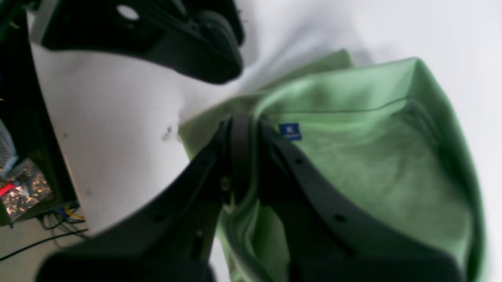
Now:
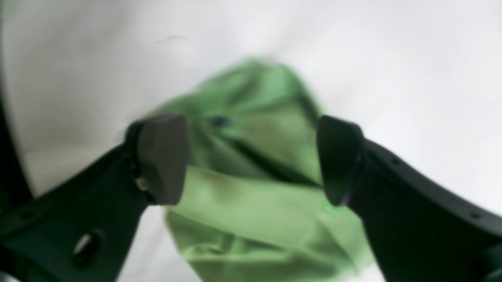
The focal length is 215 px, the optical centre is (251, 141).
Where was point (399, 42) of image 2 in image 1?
out of view
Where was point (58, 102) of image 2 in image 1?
[102, 83]
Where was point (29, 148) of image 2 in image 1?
[68, 133]
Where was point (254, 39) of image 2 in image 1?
[348, 29]
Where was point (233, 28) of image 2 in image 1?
[323, 11]
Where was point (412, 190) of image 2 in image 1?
on the gripper
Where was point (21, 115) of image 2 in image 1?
[62, 93]
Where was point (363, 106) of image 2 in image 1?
[480, 142]
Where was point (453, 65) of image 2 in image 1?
out of view
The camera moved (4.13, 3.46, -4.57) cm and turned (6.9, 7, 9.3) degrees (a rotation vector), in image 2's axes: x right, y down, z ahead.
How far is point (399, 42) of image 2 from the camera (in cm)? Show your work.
Same point in image 1: out of view, so can't triangulate
Depth by eye ≈ 26.7 cm
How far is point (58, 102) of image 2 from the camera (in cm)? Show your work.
Same point in image 1: (102, 83)
Lens distortion: small
With the camera's turn undone = (102, 83) rotated by (-6.9, -7, -9.3) degrees = (57, 134)
Disparity in y = 134 - 102 = 32 px
Pixels from centre = 134 - 141 = -7 px
Depth = (focal length * move down - pixels from centre * move ahead) / disparity = (215 * 3.46 - (-7) * (-4.57)) / 32 = (743.9 - 31.99) / 32 = 711.91 / 32 = 22.2 cm
